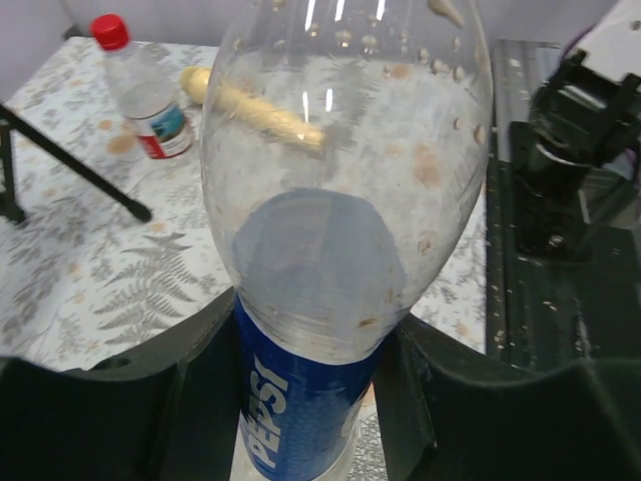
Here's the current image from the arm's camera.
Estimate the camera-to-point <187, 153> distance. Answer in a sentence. That's 49.0cm.
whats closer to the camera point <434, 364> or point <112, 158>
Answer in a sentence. Point <434, 364> sits closer.
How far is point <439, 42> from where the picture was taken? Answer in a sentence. The depth is 6.4cm.
